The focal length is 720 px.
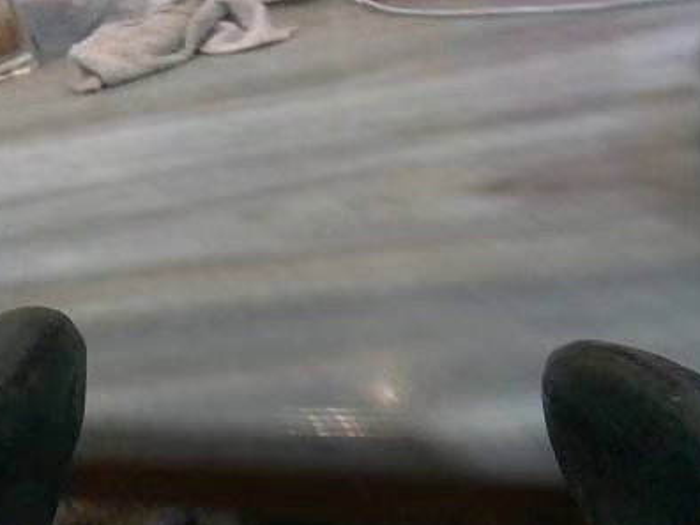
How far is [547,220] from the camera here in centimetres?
23.9

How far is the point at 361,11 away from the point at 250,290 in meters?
0.326

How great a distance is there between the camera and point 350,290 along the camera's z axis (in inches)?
8.68

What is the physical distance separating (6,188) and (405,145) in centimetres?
19.1

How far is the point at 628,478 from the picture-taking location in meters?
0.083

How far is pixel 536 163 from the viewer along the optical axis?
272 mm

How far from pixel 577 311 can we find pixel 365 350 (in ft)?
0.187

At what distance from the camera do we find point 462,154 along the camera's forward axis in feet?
0.942

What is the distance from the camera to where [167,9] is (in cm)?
48.4

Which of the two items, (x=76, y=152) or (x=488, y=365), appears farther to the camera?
(x=76, y=152)

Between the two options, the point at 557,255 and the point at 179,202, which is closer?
the point at 557,255

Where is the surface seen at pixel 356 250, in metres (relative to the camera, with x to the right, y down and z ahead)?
(0.002, -0.004, 0.240)

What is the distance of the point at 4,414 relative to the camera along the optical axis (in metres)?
0.070

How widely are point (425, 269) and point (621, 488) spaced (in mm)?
142

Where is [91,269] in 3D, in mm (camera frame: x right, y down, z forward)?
(-94, 2, 255)

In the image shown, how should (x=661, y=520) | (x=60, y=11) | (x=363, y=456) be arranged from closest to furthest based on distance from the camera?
1. (x=661, y=520)
2. (x=363, y=456)
3. (x=60, y=11)

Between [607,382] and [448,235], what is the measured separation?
153mm

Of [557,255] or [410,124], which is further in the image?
[410,124]

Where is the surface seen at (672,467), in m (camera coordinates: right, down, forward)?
(0.032, 0.021, 0.074)

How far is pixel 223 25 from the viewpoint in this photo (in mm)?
487

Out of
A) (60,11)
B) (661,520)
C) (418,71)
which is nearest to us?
(661,520)

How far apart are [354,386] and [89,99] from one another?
327 mm

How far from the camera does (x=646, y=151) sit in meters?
0.266
